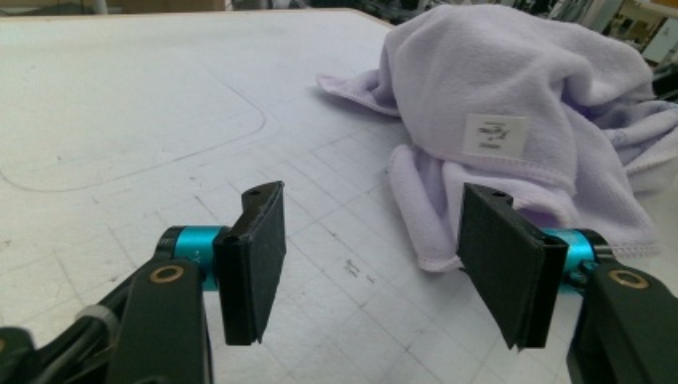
[INFO] sensor-to-surface at [370, 276] distance: 0.16 m
[INFO] viewer distance to the surface at [90, 263]: 0.13 m
[INFO] which farther the surface at [192, 268] or the surface at [231, 194]: The surface at [231, 194]
[INFO] depth to the surface at [259, 269]: 0.08 m
[INFO] the surface at [53, 218]/the surface at [37, 295] closer to camera: The surface at [37, 295]
